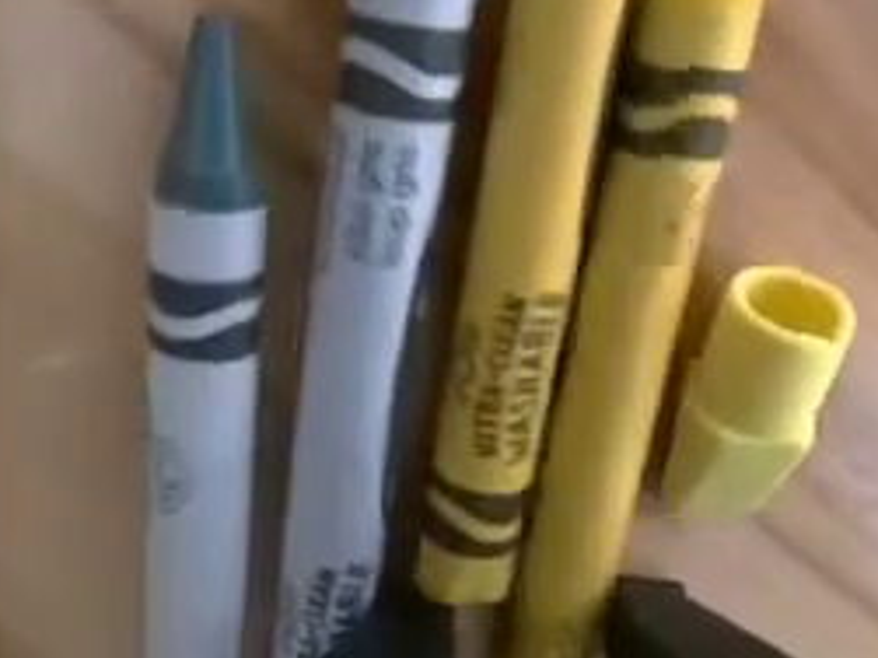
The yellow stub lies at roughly 9 cm from the camera.
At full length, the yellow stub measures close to 2 cm.
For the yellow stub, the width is 1 cm.
